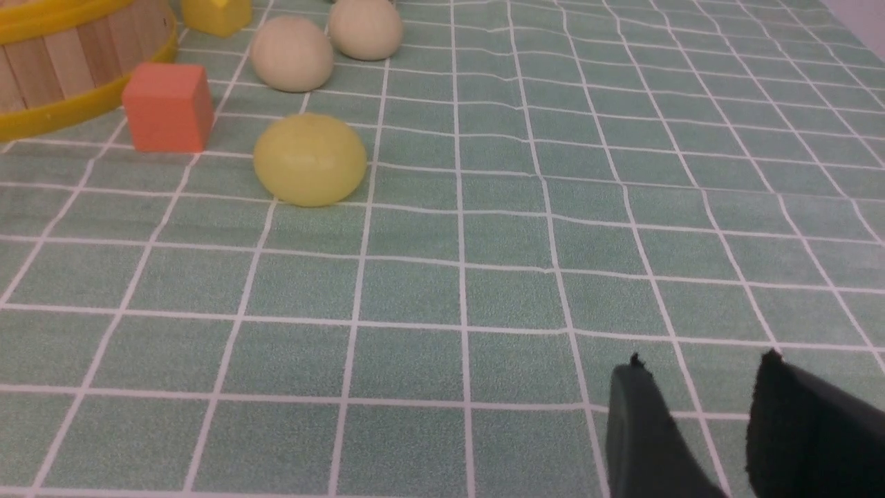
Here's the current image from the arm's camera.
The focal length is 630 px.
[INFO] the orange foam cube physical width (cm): 5
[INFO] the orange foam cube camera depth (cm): 33
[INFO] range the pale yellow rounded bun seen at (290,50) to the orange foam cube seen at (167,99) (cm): 9
